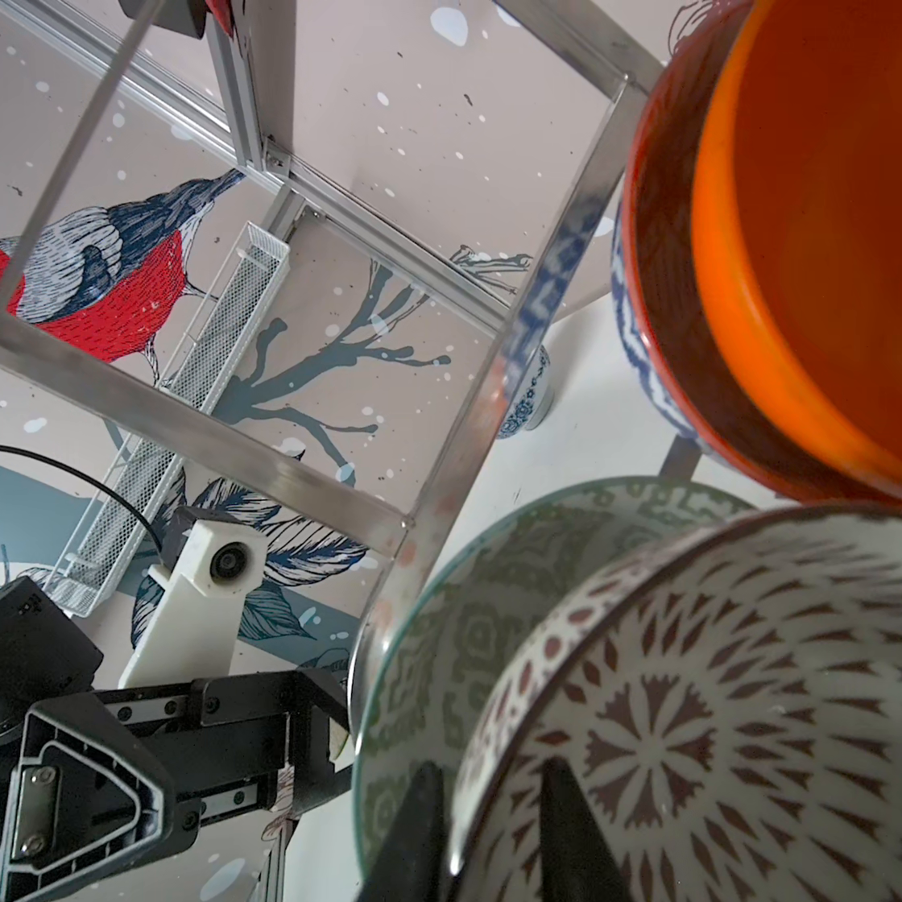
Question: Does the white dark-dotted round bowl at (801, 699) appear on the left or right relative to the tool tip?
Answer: right

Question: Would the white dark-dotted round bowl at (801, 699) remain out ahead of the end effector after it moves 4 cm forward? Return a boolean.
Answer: false

